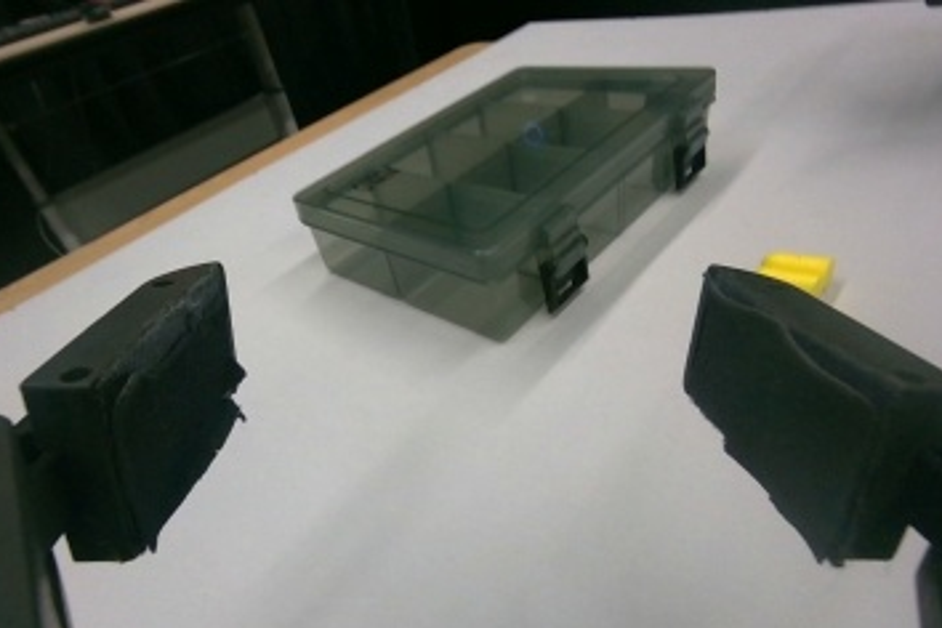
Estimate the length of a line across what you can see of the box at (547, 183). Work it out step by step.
Physical size: about 20.8 cm
Edges: (368, 285), (711, 91)
Size in the image = sqrt((711 - 368)^2 + (285 - 91)^2) = 394 px
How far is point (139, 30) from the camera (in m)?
1.08
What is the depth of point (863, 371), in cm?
6.7
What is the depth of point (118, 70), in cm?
169.3
